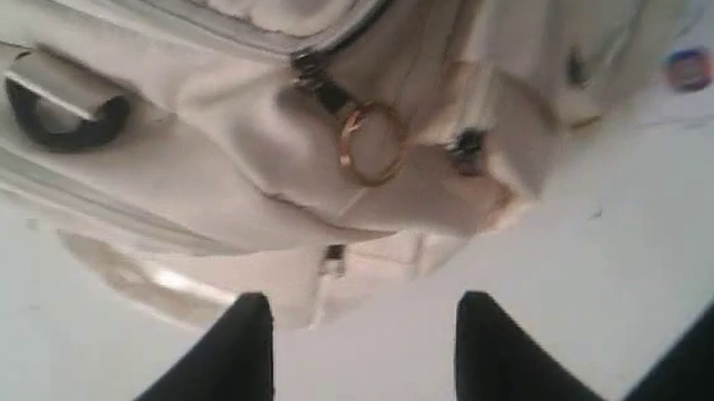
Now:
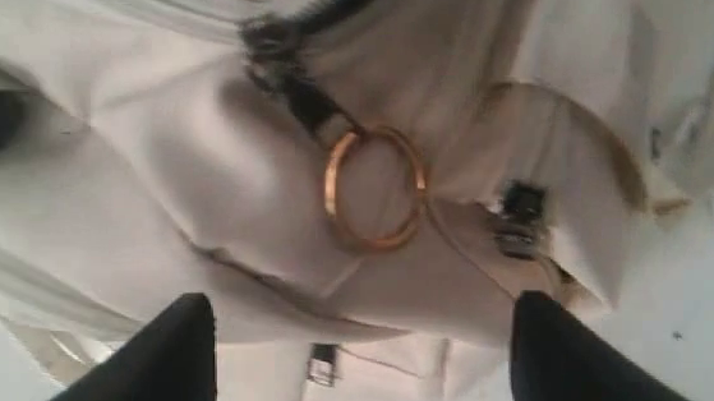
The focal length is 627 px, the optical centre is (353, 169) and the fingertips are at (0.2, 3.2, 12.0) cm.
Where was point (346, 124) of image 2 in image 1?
[354, 105]
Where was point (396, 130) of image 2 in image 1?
[386, 104]
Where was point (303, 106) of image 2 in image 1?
[327, 99]
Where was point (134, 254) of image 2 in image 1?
[224, 199]
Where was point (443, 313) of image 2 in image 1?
[419, 216]
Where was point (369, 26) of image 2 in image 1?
[366, 37]
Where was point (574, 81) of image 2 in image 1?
[505, 58]
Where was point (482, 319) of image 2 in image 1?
[445, 217]
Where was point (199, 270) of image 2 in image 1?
[266, 207]
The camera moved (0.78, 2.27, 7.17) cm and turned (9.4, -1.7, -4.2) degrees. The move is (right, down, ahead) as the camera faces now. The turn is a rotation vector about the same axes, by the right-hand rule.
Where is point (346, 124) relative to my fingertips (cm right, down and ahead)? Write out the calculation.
Match in image 1: (354, 105)
Lens distortion: small
With the camera's turn undone = (354, 105) rotated by (-9.4, 1.7, 4.2) degrees = (374, 209)
Shift in y = 209 - 124 = 85 px
Pixels from centre = 209 - 169 = 40 px
Depth = (focal length * move down - pixels from centre * move ahead) / shift = (627 * 2.27 - 40 * 7.17) / 85 = (1423.29 - 286.8) / 85 = 1136.49 / 85 = 13.4 cm
Right of the camera = (x - centre x) * depth / focal length = (346 - 353) * 13.4 / 627 = -0.1 cm
Down from the camera = (y - centre y) * depth / focal length = (124 - 169) * 13.4 / 627 = -1.0 cm
From the fingertips = (right, down, depth) - fingertips = (-0.1, -1.0, 13.4) - (0.2, 3.2, 12.0) = (-0.3, -4.2, 1.4) cm
Would the fingertips close on that exact spot? no
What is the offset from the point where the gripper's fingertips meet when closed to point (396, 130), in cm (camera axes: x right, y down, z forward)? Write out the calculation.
Match in image 1: (386, 104)
Lens distortion: small
With the camera's turn undone = (386, 104) rotated by (-9.4, 1.7, 4.2) degrees = (405, 210)
Shift in y = 210 - 130 = 80 px
Pixels from centre = 210 - 169 = 41 px
Depth = (focal length * move down - pixels from centre * move ahead) / shift = (627 * 2.27 - 41 * 7.17) / 80 = (1423.29 - 293.97) / 80 = 1129.32 / 80 = 14.1 cm
Right of the camera = (x - centre x) * depth / focal length = (396 - 353) * 14.1 / 627 = 1.0 cm
Down from the camera = (y - centre y) * depth / focal length = (130 - 169) * 14.1 / 627 = -0.9 cm
From the fingertips = (right, down, depth) - fingertips = (1.0, -0.9, 14.1) - (0.2, 3.2, 12.0) = (0.8, -4.1, 2.1) cm
Would the fingertips close on that exact spot? no
